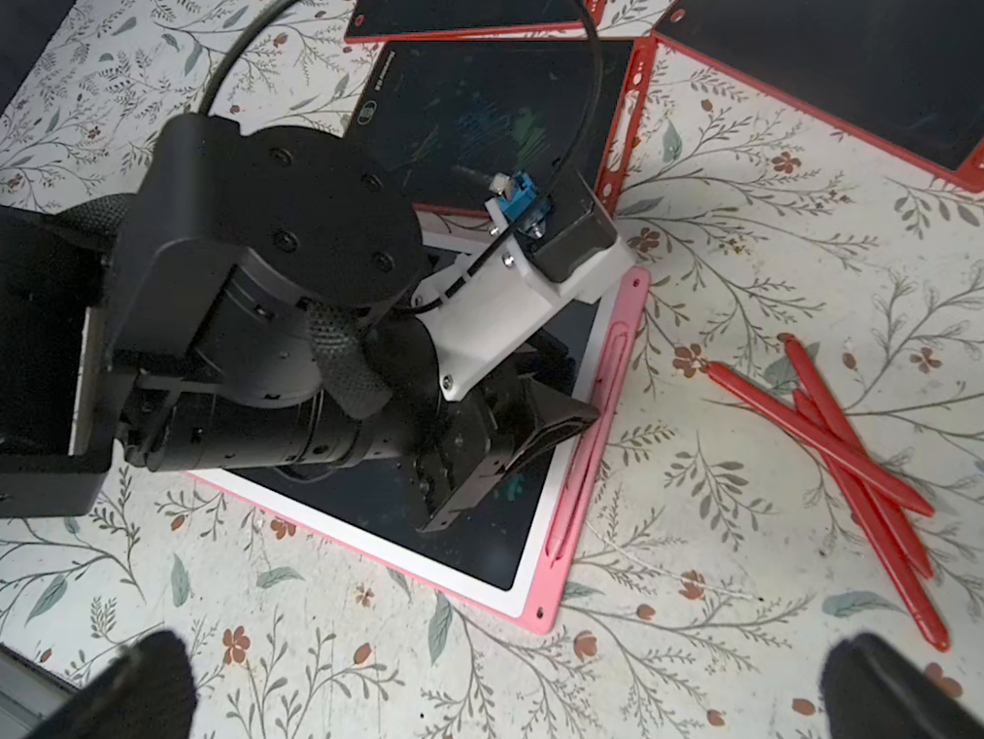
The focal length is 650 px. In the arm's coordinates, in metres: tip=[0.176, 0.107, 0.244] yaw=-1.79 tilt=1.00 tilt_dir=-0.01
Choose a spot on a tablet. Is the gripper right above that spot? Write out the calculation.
Tablet: pixel (549, 583)
Going straight down, the gripper lands at: (681, 685)
Offset right in the image ≈ -0.060 m
Offset up in the image ≈ 0.040 m
Image right, in the arm's axes = (cos(yaw), sin(yaw)) = (cos(-1.79), sin(-1.79)) = (-0.217, -0.976)
Image up, in the arm's axes = (-sin(yaw), cos(yaw)) = (0.976, -0.217)
Move = offset right × image right + offset up × image up = -0.060 × (-0.217, -0.976) + 0.040 × (0.976, -0.217) = (0.052, 0.050) m
New position = tip + move = (0.176, 0.107) + (0.052, 0.050) = (0.228, 0.157) m
Length of the move = √(0.052² + 0.050²) = 0.072 m
Lined up (within 0.02 m)? 0.072 ≥ 0.02, so no
